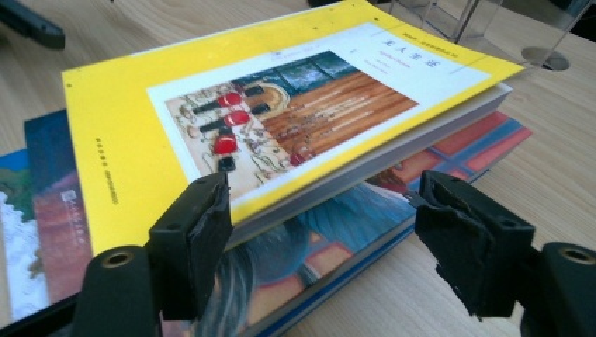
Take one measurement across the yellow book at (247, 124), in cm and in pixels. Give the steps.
Real size ≈ 22.8 cm
Edges: (78, 167), (503, 61)
Size in the image = sqrt((503 - 78)^2 + (167 - 61)^2) = 438 px
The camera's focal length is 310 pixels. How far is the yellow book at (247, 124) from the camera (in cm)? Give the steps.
Distance from the camera = focal length * real size / size in the image = 310 * 22.8 / 438 = 16.1 cm
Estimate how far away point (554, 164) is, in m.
0.236
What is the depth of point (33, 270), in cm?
12.7
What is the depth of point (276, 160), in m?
0.138
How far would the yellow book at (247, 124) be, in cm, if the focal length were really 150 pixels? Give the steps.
Distance from the camera = focal length * real size / size in the image = 150 * 22.8 / 438 = 7.8 cm
